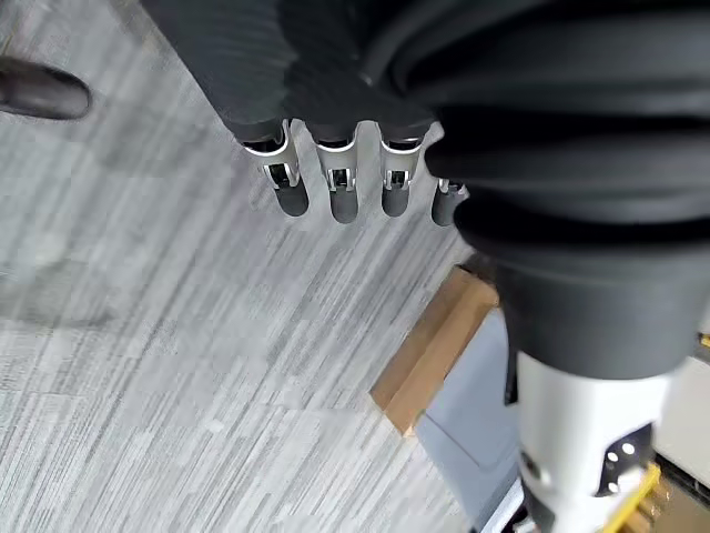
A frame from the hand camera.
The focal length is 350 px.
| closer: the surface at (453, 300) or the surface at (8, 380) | The surface at (8, 380). |
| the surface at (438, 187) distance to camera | 15.0 cm. |
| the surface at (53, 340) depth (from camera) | 48.3 cm. |
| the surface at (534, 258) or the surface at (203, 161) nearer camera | The surface at (534, 258). |
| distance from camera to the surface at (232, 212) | 52.8 cm. |
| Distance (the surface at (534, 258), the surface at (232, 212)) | 53.2 cm. |
